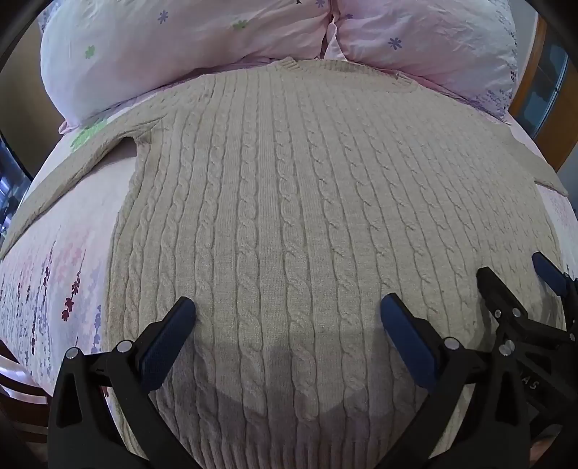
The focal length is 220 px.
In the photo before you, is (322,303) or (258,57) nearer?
(322,303)

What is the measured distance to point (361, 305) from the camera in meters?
0.106

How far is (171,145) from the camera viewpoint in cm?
16.7

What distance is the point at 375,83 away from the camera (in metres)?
0.244

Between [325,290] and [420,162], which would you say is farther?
[420,162]

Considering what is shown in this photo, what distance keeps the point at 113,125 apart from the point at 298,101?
0.237m

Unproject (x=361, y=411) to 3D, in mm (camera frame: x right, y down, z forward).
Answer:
(36, 83, 79)

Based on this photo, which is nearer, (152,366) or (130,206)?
(152,366)

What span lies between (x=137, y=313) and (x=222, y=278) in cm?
5.6

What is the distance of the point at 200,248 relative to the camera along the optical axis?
0.121m

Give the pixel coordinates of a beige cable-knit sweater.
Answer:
(289,180)

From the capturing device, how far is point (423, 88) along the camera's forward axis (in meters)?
0.249

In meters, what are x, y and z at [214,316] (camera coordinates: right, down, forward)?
(-0.036, 0.039, 0.102)

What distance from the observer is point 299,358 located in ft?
0.307

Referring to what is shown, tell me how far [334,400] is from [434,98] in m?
0.389

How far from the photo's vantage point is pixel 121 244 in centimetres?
11.9

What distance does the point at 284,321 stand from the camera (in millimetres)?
102

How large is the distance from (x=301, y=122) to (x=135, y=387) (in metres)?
0.210
